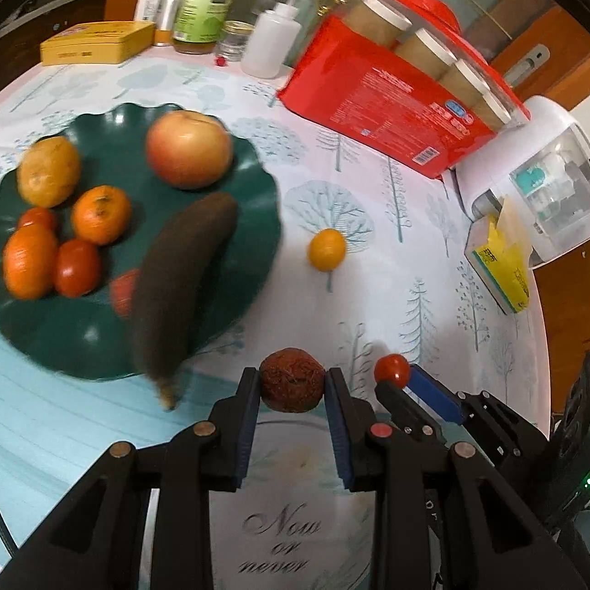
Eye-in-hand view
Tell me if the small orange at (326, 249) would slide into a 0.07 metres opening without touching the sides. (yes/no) yes
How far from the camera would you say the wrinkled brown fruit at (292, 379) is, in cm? approx. 11.7 centimetres
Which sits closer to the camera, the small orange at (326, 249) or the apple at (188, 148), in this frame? the apple
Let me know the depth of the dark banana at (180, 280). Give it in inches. approx. 5.2 inches
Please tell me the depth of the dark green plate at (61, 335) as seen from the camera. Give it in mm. approx. 130 millimetres
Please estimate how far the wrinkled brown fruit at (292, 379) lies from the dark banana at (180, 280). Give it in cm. approx. 7.2 centimetres
